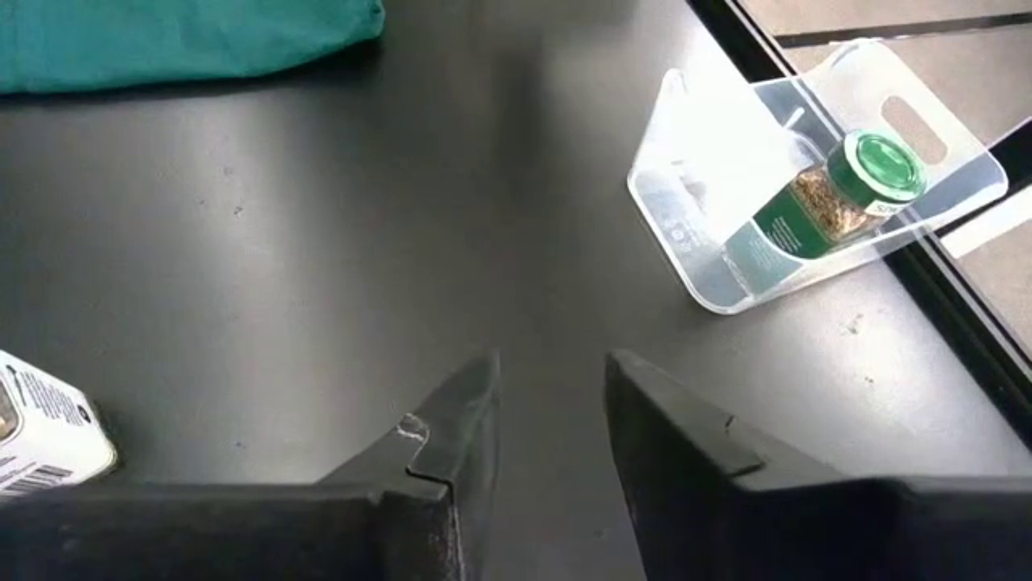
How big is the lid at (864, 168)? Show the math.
Physical size ≈ 4.5 cm
Endpoints: (828, 172), (921, 164)
Size in the image = √((921 - 828)² + (172 - 164)²) = 93 px
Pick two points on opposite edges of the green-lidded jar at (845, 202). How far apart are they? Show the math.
Physical size ≈ 4.2 cm
Endpoints: (816, 166), (868, 229)
Size in the image = √((868 - 816)² + (229 - 166)²) = 82 px
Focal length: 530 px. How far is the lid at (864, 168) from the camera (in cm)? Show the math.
Depth = focal length × physical size / size in the image = 530 × 4.5 / 93 = 25.6 cm
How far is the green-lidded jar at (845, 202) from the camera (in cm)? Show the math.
Depth = focal length × physical size / size in the image = 530 × 4.2 / 82 = 27.1 cm
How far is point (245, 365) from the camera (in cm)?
26.4
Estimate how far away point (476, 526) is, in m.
0.078
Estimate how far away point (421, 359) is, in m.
0.283
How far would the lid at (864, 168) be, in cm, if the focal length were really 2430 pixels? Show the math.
Depth = focal length × physical size / size in the image = 2430 × 4.5 / 93 = 117.6 cm
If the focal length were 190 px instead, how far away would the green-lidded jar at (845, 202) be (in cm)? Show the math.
Depth = focal length × physical size / size in the image = 190 × 4.2 / 82 = 9.7 cm
